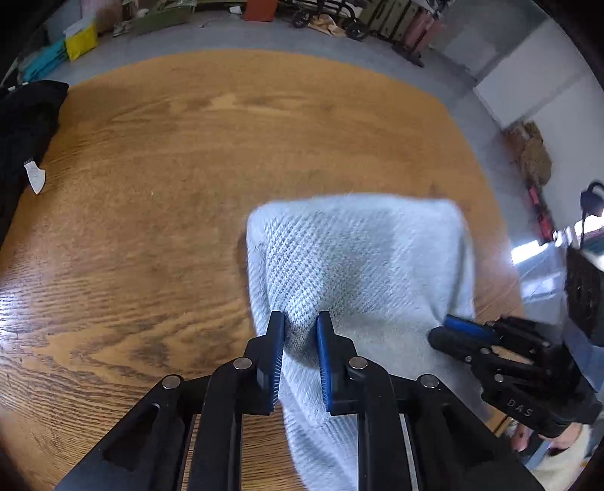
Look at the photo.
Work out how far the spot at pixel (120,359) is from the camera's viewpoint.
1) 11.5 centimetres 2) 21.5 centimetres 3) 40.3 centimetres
1)
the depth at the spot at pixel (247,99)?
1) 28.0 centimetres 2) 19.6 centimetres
2)
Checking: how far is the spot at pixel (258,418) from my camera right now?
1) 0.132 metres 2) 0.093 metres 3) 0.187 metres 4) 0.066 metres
1)
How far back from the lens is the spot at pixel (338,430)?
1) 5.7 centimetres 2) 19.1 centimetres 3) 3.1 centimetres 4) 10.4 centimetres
4)
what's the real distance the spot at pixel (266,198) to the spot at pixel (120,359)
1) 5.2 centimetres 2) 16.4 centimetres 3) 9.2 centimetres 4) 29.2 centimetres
2)
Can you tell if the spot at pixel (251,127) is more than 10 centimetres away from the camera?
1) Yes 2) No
1)
